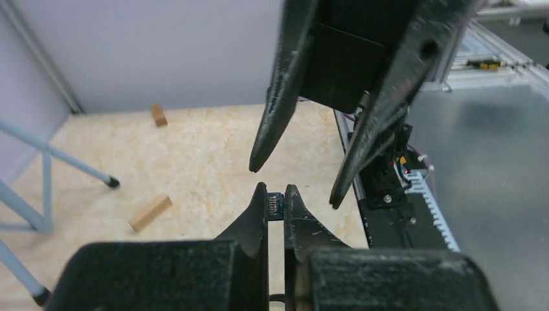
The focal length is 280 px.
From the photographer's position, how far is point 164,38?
0.672 metres

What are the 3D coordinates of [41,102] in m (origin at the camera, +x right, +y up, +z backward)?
(-0.602, 0.136, -0.701)

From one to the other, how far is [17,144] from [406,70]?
829 millimetres

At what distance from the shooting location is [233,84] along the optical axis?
760mm

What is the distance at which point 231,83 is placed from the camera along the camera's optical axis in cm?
75.8

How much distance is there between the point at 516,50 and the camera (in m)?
0.851

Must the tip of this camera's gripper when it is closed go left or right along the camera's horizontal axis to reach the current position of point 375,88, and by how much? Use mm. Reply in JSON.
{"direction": "right", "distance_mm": 44}

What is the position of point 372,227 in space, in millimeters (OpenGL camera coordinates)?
(154, -118, -458)

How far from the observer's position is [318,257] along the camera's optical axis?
0.128 ft

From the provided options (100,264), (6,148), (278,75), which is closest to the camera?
(100,264)

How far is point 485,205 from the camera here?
47.0 centimetres

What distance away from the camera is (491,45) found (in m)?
0.887

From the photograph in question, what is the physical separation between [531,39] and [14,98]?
1.477m

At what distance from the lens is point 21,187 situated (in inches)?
22.54

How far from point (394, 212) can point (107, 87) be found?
78.3 cm

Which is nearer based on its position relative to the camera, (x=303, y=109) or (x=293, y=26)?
(x=293, y=26)

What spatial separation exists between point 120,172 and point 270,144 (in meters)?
0.566

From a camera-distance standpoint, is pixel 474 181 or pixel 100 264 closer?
pixel 100 264

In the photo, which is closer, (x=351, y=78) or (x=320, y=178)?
(x=351, y=78)

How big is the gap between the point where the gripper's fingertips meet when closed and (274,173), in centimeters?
40.9

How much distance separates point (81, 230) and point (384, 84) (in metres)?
0.562

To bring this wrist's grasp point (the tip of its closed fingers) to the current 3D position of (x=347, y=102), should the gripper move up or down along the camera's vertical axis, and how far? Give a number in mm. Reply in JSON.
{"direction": "up", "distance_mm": 53}

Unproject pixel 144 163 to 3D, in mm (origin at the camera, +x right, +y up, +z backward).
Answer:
(-291, -17, -604)

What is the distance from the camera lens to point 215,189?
21.22 inches

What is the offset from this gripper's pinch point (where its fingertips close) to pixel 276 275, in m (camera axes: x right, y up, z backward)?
(-0.004, -0.158, -0.264)

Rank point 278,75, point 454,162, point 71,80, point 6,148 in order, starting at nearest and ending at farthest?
1. point 278,75
2. point 454,162
3. point 6,148
4. point 71,80

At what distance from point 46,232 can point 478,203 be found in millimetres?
756
